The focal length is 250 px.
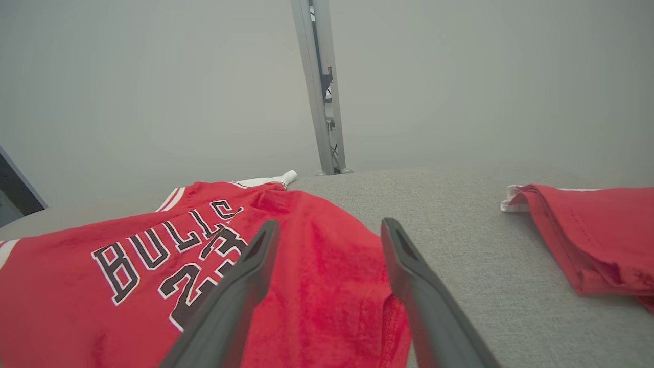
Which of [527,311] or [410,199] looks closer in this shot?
[527,311]

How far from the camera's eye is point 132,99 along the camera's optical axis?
638 millimetres

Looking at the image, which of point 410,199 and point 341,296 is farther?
point 410,199

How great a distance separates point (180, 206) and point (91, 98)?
59.0 centimetres

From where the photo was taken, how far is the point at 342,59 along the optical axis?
1.886 feet

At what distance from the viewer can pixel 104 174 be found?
2.473 ft

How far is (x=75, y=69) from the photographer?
1.972 ft

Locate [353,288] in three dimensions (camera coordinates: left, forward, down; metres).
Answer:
(-0.021, 0.196, 0.065)

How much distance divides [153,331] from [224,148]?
0.58 meters

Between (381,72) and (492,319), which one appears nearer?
(492,319)

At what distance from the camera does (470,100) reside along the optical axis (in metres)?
0.59

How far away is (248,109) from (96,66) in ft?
1.26

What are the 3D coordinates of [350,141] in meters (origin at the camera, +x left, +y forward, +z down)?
(-0.064, 0.676, -0.167)

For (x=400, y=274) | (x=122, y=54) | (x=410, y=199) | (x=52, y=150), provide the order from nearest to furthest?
(x=400, y=274), (x=410, y=199), (x=122, y=54), (x=52, y=150)

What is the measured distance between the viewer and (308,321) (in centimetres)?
18.2

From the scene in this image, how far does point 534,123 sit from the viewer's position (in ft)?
1.99

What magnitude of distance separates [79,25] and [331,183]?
71.4 cm

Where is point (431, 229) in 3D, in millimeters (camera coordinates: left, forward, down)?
(-107, 256, 26)

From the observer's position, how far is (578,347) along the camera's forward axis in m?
0.15

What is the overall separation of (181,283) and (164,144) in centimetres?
62.1

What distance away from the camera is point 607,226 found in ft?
0.62

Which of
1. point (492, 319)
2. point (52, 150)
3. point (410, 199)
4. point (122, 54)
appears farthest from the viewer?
point (52, 150)

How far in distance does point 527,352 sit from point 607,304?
8.1cm
